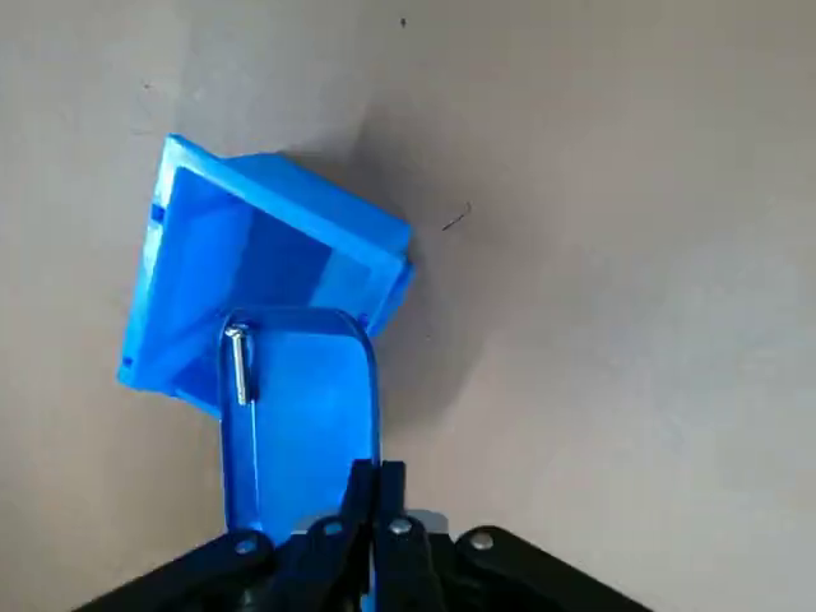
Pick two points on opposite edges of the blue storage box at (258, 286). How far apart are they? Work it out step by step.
Real size ~ 12.2 cm
Edges: (139, 263), (390, 313)
Apparent size = sqrt((390 - 139)**2 + (313 - 263)**2) = 256 px
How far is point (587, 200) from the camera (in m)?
0.244
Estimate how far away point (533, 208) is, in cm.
25.2
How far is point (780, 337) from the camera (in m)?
0.244
